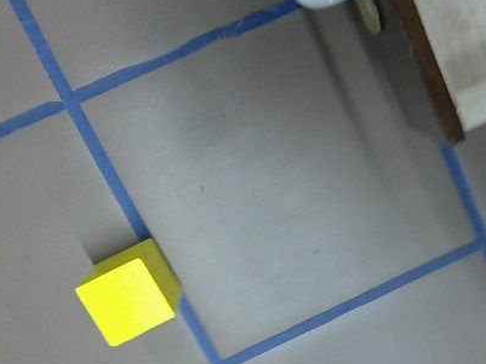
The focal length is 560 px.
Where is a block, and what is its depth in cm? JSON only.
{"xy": [129, 293], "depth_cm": 38.5}
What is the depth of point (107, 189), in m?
0.42
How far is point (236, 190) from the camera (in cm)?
43.1
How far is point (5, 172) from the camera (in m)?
0.41
